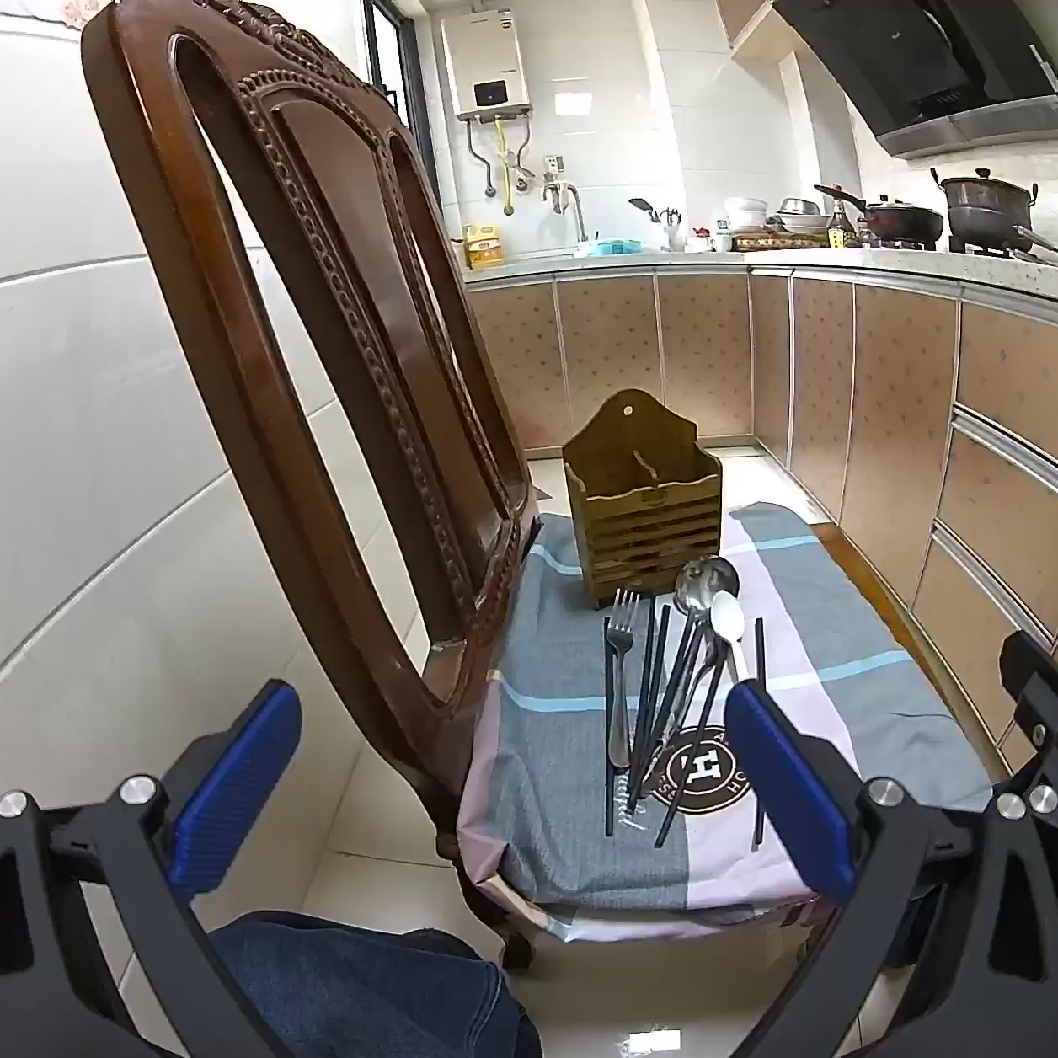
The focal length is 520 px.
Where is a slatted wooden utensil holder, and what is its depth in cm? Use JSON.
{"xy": [644, 512], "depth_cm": 45.6}
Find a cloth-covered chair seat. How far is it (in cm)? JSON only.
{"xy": [831, 724], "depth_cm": 31.2}
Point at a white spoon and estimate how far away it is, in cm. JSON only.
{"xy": [727, 619], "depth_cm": 42.2}
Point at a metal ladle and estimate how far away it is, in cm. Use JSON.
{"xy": [708, 580], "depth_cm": 46.1}
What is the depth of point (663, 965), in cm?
46.9
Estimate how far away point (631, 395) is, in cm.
47.0
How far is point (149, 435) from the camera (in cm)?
46.0
